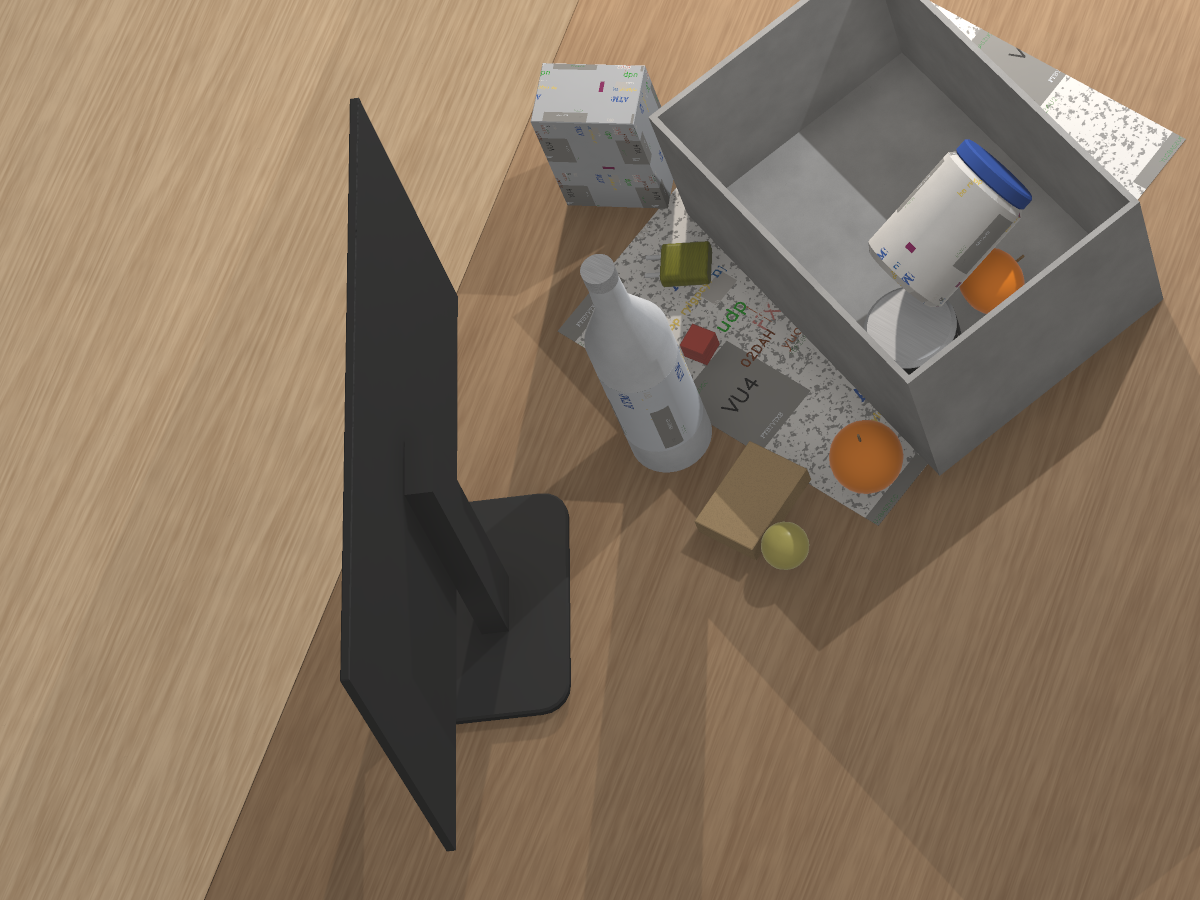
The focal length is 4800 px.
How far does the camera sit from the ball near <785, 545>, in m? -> 4.23 m
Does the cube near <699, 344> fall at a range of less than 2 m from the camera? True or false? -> false
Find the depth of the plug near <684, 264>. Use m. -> 4.42 m
